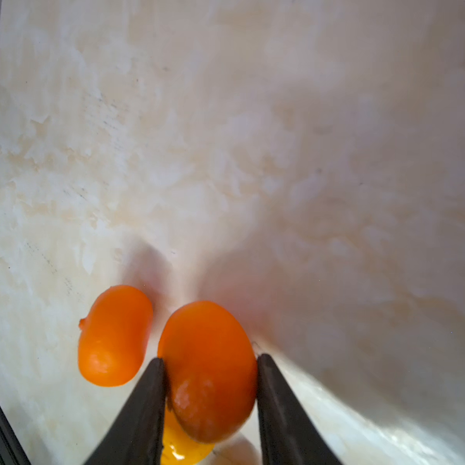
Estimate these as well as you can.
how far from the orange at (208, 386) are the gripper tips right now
The distance from the fingertips to the orange at (208, 386) is 0.014m.
